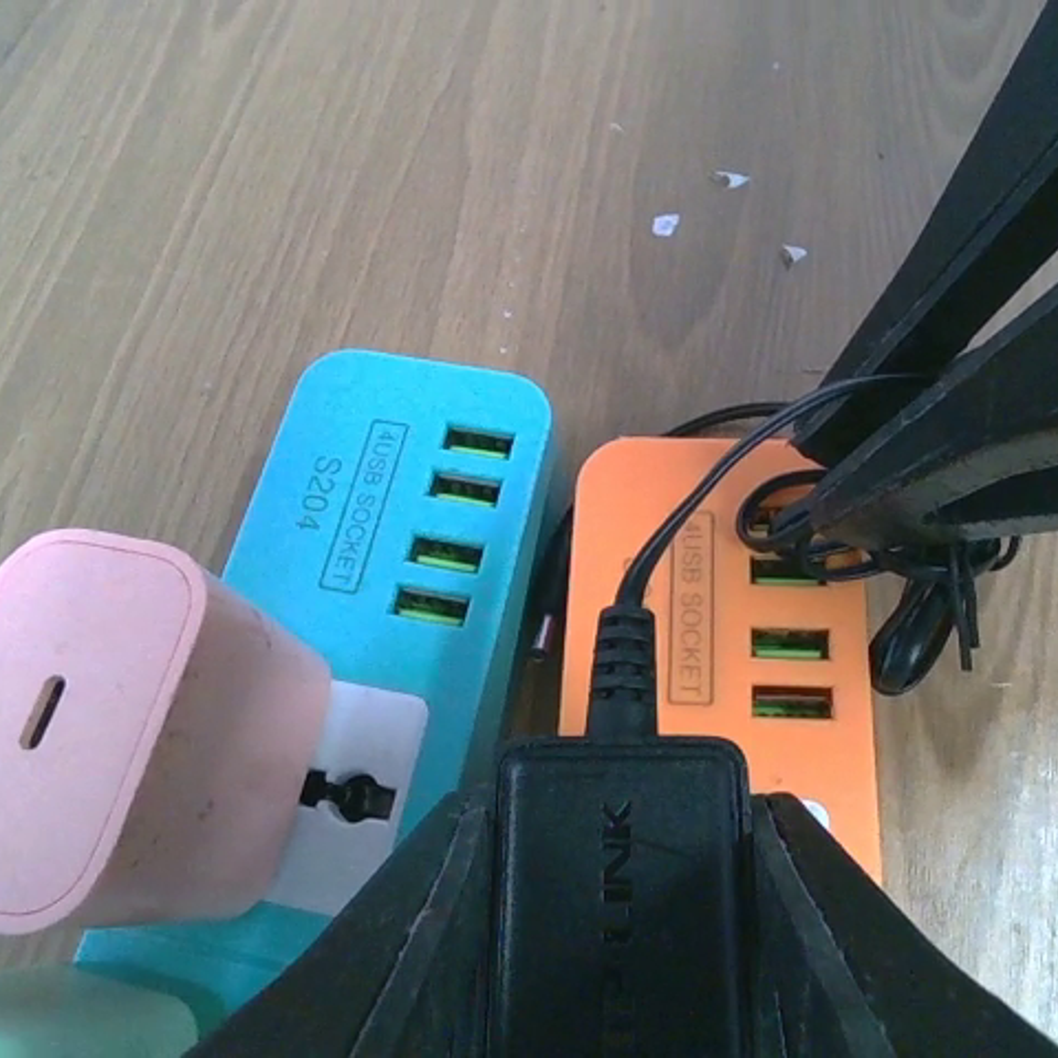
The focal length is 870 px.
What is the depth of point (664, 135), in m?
0.222
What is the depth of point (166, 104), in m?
0.229
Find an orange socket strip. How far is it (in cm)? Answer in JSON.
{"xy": [763, 671], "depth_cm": 13.7}
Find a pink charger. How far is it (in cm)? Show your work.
Position in the image: (117, 732)
Edge pixels: (69, 919), (162, 545)
Span in pixels = sqrt((162 - 69)^2 + (919 - 545)^2) = 385 px
Real span ≈ 4.0 cm
Distance from the camera = focal length * real span / span in pixels = 870 * 4.0 / 385 = 9.0 cm
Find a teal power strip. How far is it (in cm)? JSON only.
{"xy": [391, 523], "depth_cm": 14.8}
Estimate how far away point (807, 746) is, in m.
0.132
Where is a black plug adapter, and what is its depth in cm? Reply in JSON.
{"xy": [622, 946], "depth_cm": 7.8}
